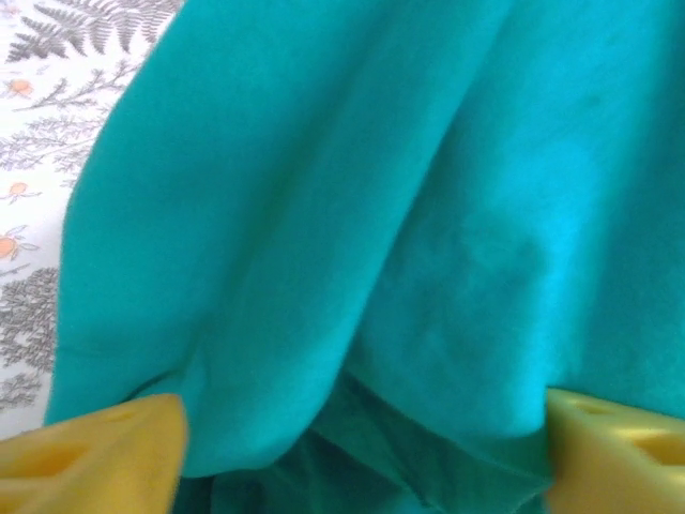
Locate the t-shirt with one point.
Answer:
(353, 214)

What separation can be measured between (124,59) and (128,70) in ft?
0.040

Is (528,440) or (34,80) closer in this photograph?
(528,440)

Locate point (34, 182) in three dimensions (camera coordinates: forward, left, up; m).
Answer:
(0.259, 0.196, 0.047)

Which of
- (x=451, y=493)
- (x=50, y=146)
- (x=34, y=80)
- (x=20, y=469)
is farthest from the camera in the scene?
(x=34, y=80)

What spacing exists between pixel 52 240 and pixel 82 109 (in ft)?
0.353

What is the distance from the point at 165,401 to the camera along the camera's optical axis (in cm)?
8.7

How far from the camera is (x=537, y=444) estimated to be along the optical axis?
0.086m

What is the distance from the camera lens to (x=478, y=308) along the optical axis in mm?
82

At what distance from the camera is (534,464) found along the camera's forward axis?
0.273 feet

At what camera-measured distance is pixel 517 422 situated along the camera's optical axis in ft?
0.264

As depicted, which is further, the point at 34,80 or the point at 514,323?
the point at 34,80

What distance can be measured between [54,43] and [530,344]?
0.399 metres

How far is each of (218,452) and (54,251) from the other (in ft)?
0.703

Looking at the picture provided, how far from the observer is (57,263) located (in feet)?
0.775

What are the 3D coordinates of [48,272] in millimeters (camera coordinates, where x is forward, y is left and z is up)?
(233, 168, -8)

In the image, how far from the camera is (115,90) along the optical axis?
30.6cm

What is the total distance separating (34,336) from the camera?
216 millimetres
